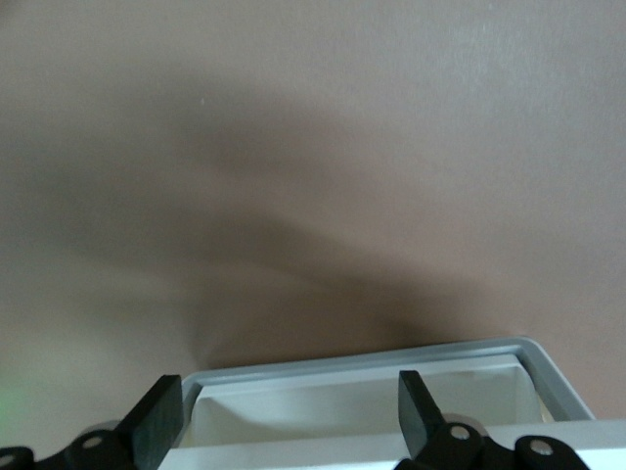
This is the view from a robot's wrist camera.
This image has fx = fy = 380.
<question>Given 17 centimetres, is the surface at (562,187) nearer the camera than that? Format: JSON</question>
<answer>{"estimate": false}</answer>
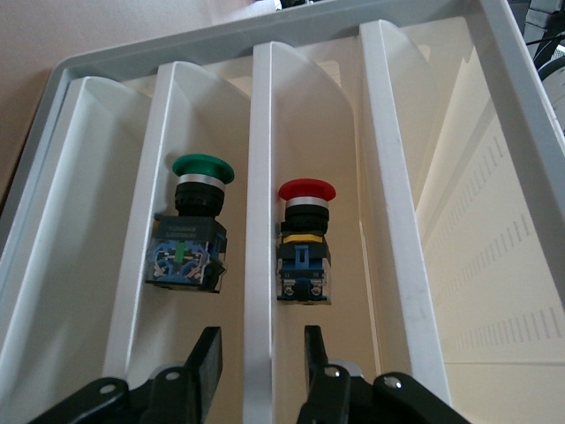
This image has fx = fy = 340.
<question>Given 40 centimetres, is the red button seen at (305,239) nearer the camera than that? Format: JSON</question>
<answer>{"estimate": true}</answer>
